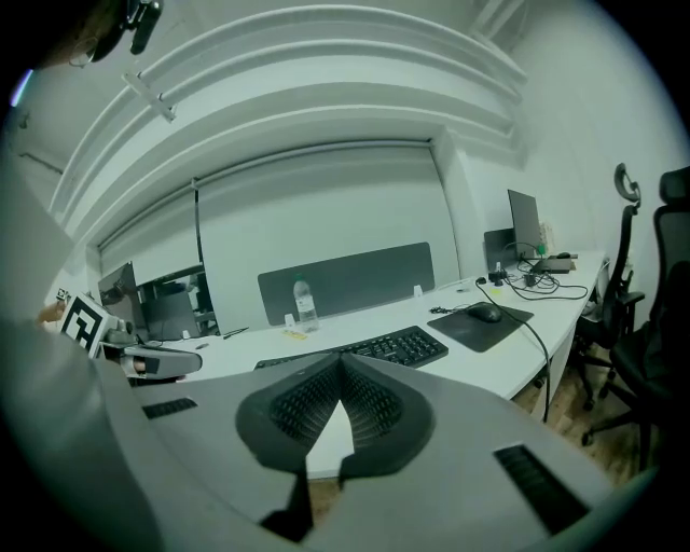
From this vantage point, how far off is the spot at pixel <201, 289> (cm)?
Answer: Approximately 88.6cm.
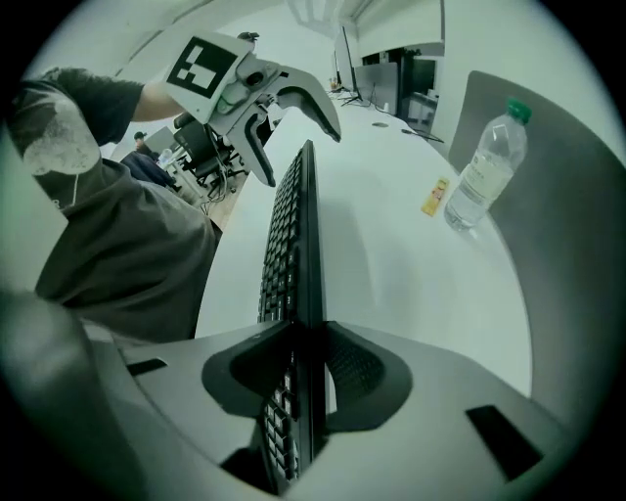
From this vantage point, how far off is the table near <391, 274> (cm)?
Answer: Approximately 19.6cm.
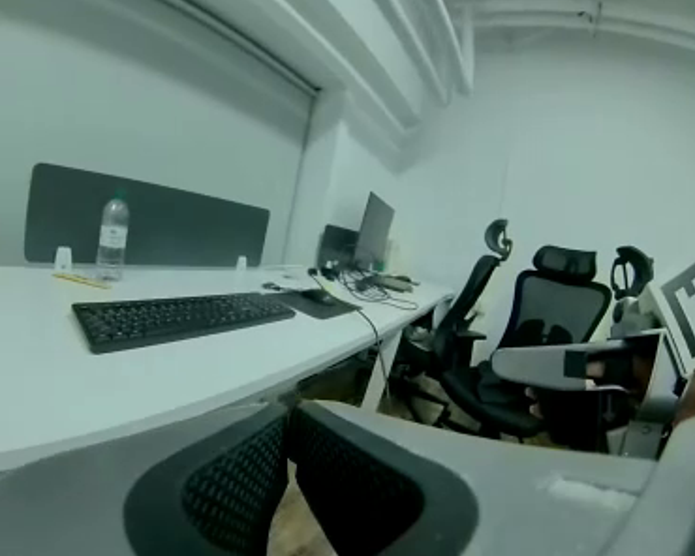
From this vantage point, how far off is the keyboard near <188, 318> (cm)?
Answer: Approximately 44.4cm.
